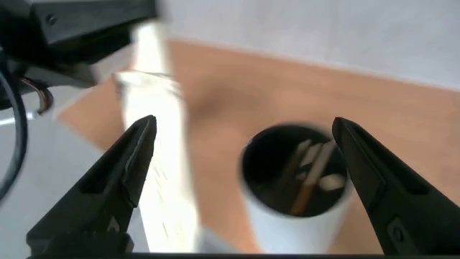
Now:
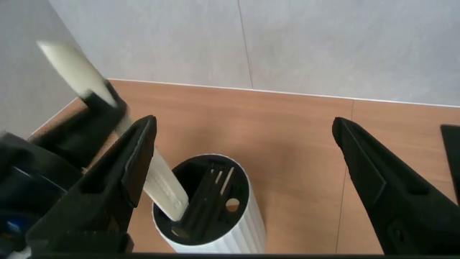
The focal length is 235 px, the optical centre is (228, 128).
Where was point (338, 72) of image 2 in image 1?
[450, 53]
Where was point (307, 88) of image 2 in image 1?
[399, 69]
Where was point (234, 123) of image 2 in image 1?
[304, 98]
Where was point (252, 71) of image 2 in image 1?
[335, 42]
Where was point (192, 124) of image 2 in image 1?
[257, 92]
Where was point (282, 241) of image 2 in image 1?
[354, 231]
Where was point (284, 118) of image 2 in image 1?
[364, 100]
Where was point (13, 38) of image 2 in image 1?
out of view
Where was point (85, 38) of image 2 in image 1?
out of view
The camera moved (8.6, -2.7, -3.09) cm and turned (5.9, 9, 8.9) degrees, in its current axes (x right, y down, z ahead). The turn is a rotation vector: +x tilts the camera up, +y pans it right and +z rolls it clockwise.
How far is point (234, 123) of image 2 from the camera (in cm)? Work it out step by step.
Same point in image 1: (304, 98)
Lens distortion: small
Corrected for the turn = (304, 98) rotated by (-5.9, -9, -8.9) degrees = (261, 115)
Disparity in x = 261 - 234 = 27 px
Pixels from centre = 261 - 228 = 33 px
Depth = (focal length · move right - pixels from centre · move ahead) / disparity = (235 · 8.6 - 33 · (-3.09)) / 27 = (2021 - (-101.97)) / 27 = 2122.97 / 27 = 78.6 cm
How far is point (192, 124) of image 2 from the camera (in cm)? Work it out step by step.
Same point in image 1: (257, 92)
Lens distortion: small
Corrected for the turn = (257, 92) rotated by (-5.9, -9, -8.9) degrees = (216, 115)
Disparity in x = 216 - 192 = 24 px
Pixels from centre = 216 - 228 = -12 px
Depth = (focal length · move right - pixels from centre · move ahead) / disparity = (235 · 8.6 - (-12) · (-3.09)) / 24 = (2021 - 37.08) / 24 = 1983.92 / 24 = 82.7 cm
